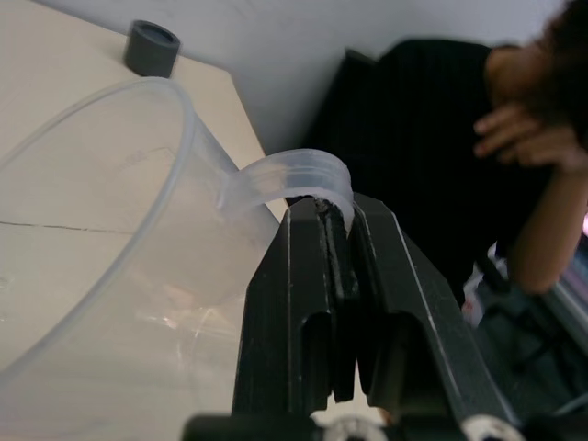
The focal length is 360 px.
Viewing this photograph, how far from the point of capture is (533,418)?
0.061m

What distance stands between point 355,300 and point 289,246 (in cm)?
1.5

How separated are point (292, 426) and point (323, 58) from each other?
0.830 m

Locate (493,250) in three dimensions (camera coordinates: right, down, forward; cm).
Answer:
(44.5, 7.1, 79.3)

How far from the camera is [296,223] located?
72 millimetres

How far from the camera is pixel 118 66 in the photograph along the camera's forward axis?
50.4 centimetres

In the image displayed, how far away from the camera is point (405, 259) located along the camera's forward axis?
0.210 ft

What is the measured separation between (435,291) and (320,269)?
0.020 meters

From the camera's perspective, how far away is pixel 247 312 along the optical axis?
6.0cm

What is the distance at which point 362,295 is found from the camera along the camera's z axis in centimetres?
6.2

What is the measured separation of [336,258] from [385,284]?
1.1 cm

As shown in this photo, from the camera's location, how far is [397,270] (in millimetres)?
62

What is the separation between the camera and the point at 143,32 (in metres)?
0.501

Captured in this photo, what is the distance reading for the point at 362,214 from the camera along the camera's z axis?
73mm

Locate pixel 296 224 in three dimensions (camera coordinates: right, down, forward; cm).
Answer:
(0.0, 0.1, 7.2)

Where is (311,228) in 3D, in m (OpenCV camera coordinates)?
(0.003, 0.002, 0.071)
